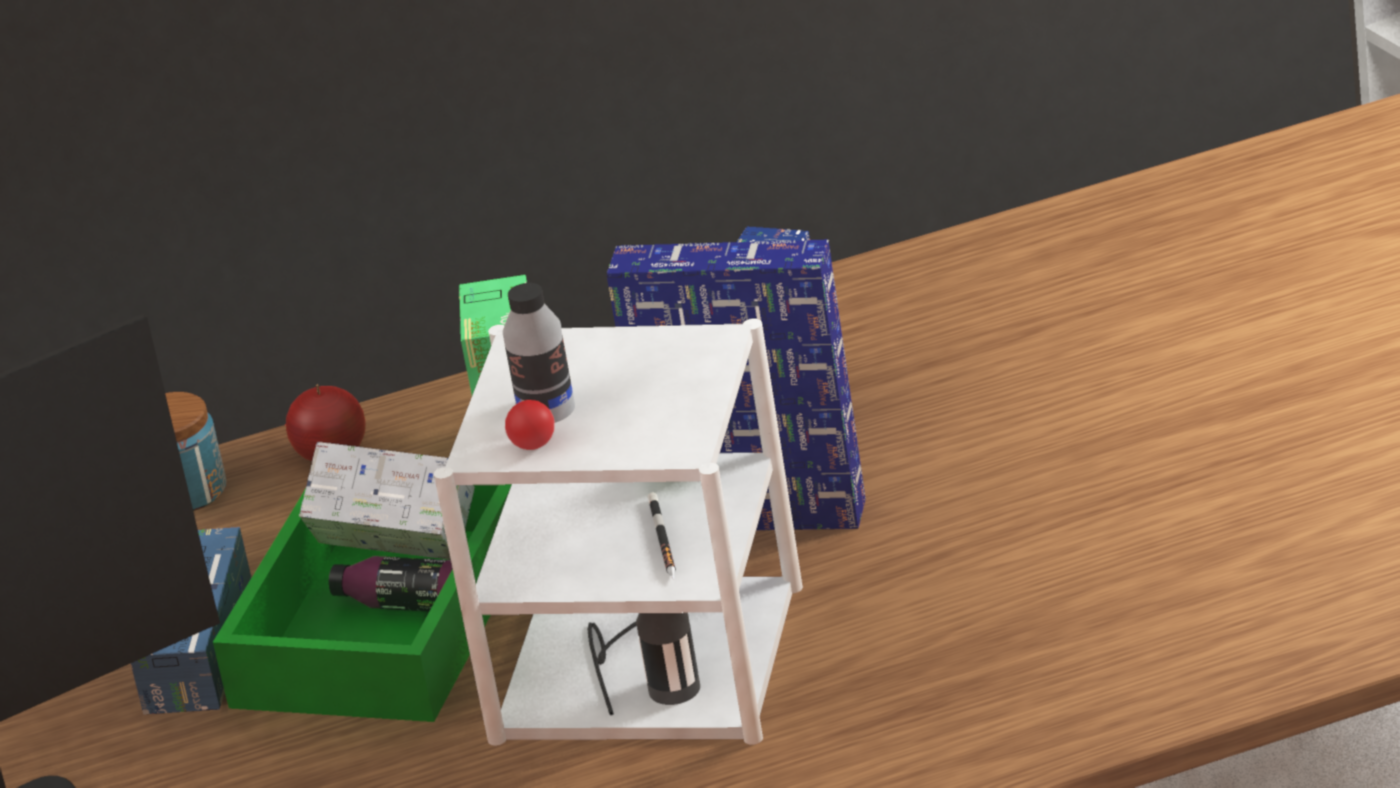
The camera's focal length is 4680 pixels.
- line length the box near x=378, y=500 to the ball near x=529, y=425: 0.34 m
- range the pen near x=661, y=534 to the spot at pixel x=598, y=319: 0.96 m
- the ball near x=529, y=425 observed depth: 3.98 m
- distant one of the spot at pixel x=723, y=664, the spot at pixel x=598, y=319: The spot at pixel x=598, y=319
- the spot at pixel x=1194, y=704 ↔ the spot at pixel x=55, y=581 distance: 0.99 m
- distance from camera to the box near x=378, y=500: 4.28 m
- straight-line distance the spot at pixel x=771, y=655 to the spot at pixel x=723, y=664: 0.04 m
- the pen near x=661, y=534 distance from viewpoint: 4.10 m
